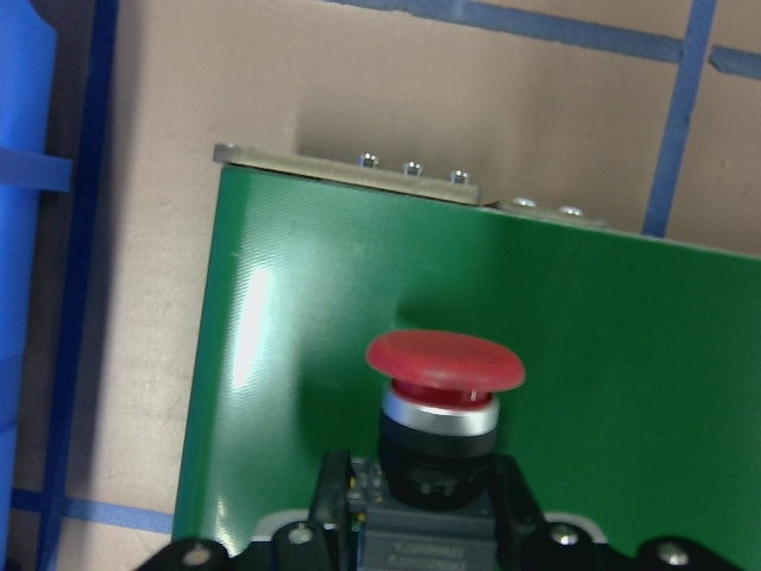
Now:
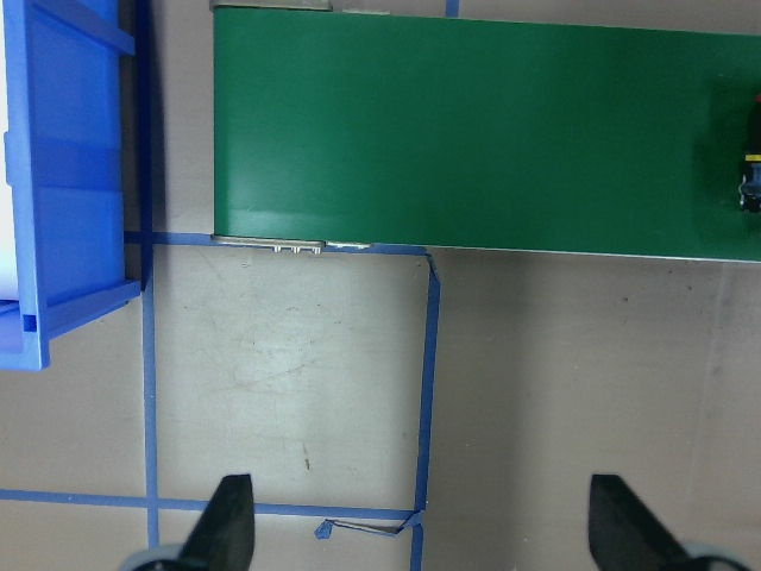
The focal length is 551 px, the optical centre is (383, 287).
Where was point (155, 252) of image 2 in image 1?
[64, 531]
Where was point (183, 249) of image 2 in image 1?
[116, 532]
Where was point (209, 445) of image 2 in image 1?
out of view
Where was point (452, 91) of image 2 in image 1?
[705, 393]
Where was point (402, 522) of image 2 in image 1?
out of view
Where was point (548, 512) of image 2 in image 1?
out of view
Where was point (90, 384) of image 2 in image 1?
out of view
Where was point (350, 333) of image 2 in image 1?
out of view
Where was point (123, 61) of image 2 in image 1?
[48, 196]
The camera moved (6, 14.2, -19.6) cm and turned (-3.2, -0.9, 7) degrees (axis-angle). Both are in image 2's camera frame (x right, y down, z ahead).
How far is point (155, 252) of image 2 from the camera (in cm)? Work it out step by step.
Match in image 1: (64, 531)
Lens distortion: small
With the camera's turn undone = (64, 531) rotated by (3.2, 0.9, -7) degrees = (112, 528)
Disparity in y = 528 − 252 = 276 px
Pixels from centre = 528 − 287 = 241 px
Depth = (focal length × move down − pixels from centre × move ahead) ÷ disparity = (551 × 14.2 − 241 × (-19.6)) ÷ 276 = (7824.2 − (-4723.6)) ÷ 276 = 12547.8 ÷ 276 = 45.5 cm
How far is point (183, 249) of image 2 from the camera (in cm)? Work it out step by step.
Match in image 1: (116, 532)
Lens distortion: small
With the camera's turn undone = (116, 532) rotated by (3.2, 0.9, -7) degrees = (162, 523)
Disparity in y = 523 − 249 = 274 px
Pixels from centre = 523 − 287 = 236 px
Depth = (focal length × move down − pixels from centre × move ahead) ÷ disparity = (551 × 14.2 − 236 × (-19.6)) ÷ 274 = (7824.2 − (-4625.6)) ÷ 274 = 12449.8 ÷ 274 = 45.4 cm
